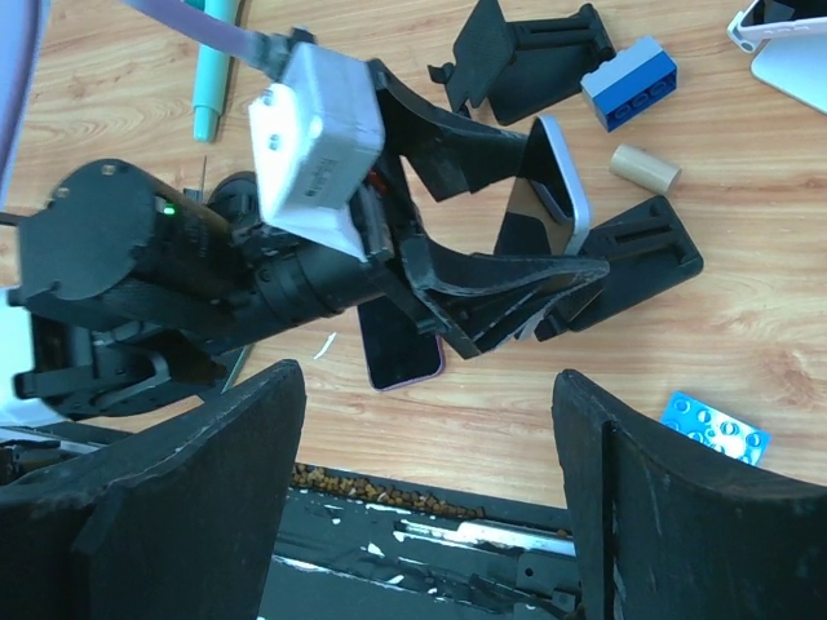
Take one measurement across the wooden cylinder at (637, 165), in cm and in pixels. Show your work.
Physical span ≈ 5.1 cm
Endpoints: (612, 154), (673, 183)
Span in pixels = √((673 − 612)² + (183 − 154)²) = 68 px
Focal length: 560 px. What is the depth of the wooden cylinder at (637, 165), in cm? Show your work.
Distance = focal length × physical span ÷ span in pixels = 560 × 5.1 ÷ 68 = 42.0 cm
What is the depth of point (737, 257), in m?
0.412
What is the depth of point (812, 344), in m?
0.385
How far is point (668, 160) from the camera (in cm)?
44.3
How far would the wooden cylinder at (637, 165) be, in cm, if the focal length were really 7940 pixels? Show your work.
Distance = focal length × physical span ÷ span in pixels = 7940 × 5.1 ÷ 68 = 595.5 cm
